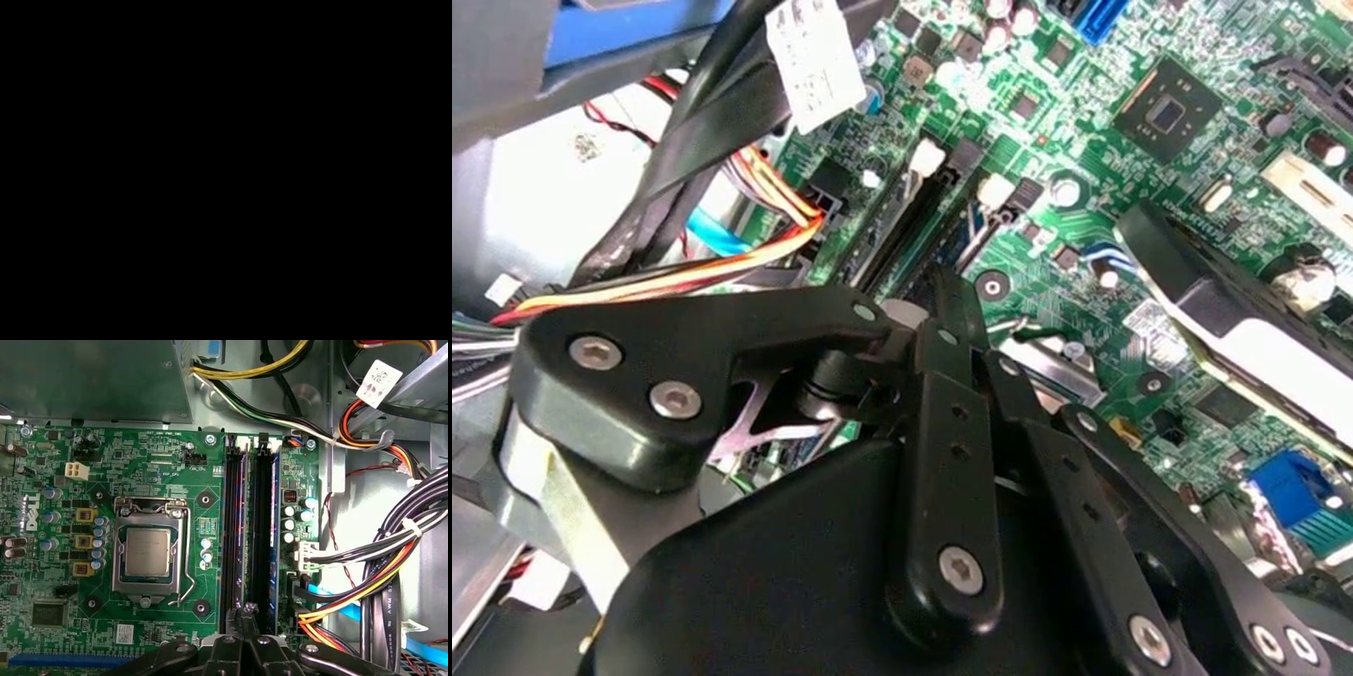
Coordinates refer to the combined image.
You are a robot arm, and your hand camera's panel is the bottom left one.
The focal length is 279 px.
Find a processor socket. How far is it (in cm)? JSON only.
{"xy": [146, 553], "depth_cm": 18.7}
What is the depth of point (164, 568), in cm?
18.7
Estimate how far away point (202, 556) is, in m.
0.19
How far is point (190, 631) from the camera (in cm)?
18.9
